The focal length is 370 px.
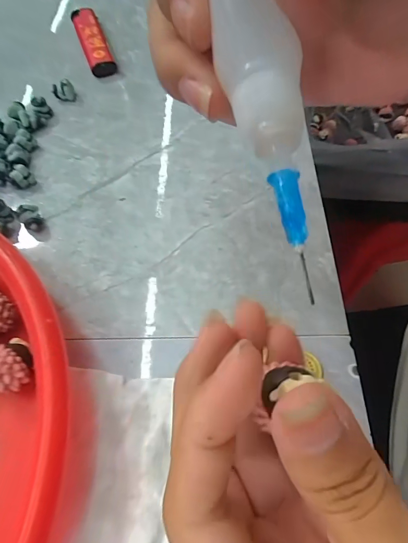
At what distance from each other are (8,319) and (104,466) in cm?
7.4

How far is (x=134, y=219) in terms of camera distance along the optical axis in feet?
0.657

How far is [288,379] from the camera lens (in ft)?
0.303

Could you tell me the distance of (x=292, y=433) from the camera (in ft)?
0.263

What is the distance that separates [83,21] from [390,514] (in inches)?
13.55

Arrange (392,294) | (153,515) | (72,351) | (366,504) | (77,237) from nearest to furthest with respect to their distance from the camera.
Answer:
(366,504), (153,515), (72,351), (77,237), (392,294)

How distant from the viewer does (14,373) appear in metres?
0.144

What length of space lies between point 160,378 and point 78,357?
39mm

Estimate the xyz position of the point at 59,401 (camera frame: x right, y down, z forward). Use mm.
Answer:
(-51, 46, 129)

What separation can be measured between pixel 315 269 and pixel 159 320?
8.1cm

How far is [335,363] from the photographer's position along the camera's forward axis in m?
0.159

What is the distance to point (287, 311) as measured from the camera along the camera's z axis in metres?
0.173

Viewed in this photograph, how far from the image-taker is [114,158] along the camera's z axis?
0.224 m

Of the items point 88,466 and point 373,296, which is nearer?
point 88,466

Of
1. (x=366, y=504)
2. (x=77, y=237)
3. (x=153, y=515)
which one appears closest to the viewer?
(x=366, y=504)

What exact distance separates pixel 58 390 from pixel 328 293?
0.411 feet

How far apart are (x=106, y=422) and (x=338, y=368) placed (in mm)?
100

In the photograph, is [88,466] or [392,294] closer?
[88,466]

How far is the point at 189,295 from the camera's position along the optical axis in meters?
0.178

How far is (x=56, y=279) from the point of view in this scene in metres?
0.184

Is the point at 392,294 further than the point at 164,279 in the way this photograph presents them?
Yes

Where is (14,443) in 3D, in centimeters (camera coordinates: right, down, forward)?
(-7.4, 6.7, 14.2)

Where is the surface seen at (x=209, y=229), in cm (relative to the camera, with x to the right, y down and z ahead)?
(0.3, -2.2, 19.5)
